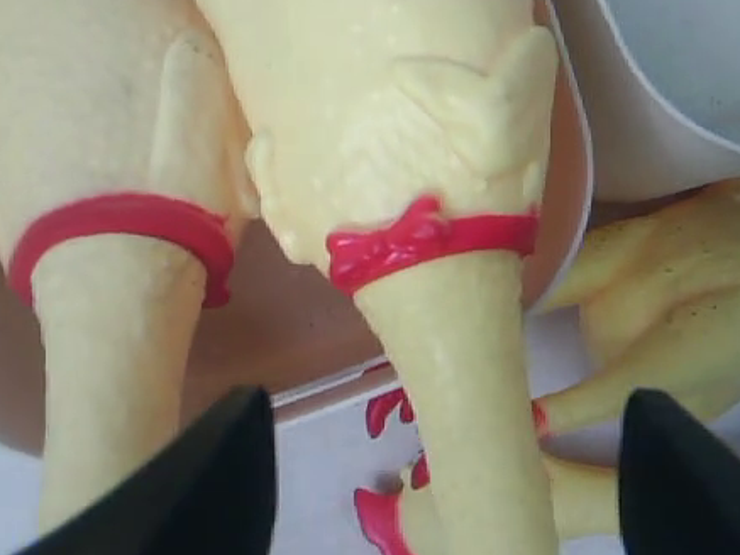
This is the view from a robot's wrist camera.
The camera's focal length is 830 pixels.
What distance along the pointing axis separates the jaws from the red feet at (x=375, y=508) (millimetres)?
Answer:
168 mm.
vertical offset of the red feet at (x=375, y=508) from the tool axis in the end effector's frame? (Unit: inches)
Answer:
Down: 5.8 in.
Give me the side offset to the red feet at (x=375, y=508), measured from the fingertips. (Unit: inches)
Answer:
Left: 1.1 in.
